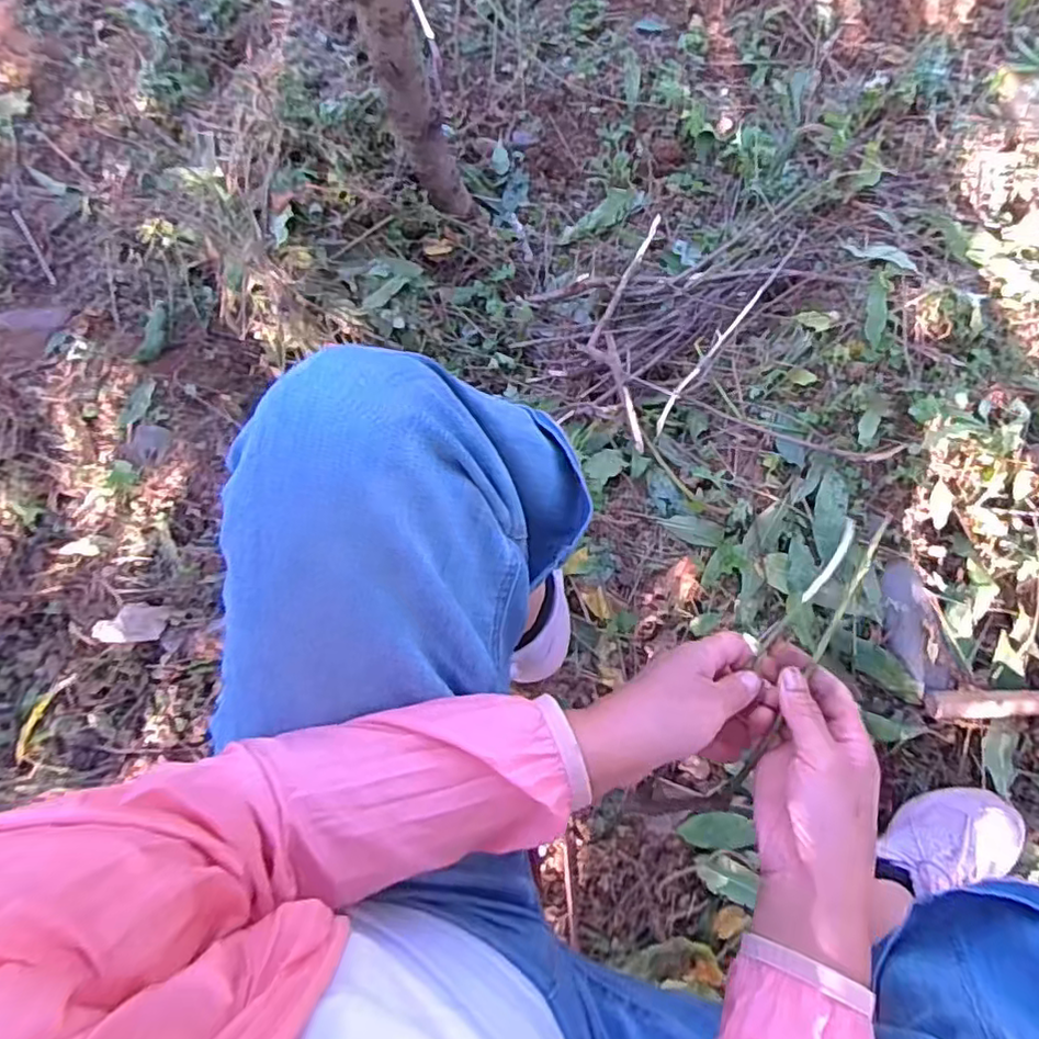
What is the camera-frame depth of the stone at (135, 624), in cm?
75.7
